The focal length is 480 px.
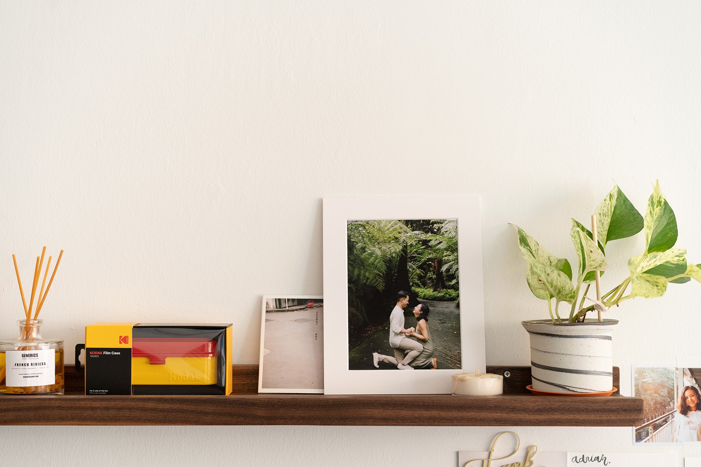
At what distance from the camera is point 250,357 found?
91 cm

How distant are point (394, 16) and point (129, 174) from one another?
1.99 feet

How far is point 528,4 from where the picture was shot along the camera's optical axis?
93 centimetres

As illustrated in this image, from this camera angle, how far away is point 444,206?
0.90m

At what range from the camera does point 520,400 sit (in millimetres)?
781

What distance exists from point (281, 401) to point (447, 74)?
677 millimetres

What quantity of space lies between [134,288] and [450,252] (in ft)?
1.99

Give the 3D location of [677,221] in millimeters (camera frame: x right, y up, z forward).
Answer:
(623, 23, 909)

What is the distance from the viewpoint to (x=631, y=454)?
88 cm

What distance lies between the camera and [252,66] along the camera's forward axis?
941 millimetres

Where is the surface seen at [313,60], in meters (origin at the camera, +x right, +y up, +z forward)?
(-0.07, 0.34, 0.94)

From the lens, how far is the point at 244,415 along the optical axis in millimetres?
799

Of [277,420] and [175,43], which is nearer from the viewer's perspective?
[277,420]

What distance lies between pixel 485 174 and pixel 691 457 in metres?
0.65

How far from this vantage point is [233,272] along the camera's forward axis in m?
0.92

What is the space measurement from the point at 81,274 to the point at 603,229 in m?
0.97

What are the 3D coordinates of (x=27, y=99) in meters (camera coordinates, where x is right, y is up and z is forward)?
(-0.64, 0.27, 0.95)

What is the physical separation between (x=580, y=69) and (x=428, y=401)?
2.26 feet

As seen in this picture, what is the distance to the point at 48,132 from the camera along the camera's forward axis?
94 centimetres
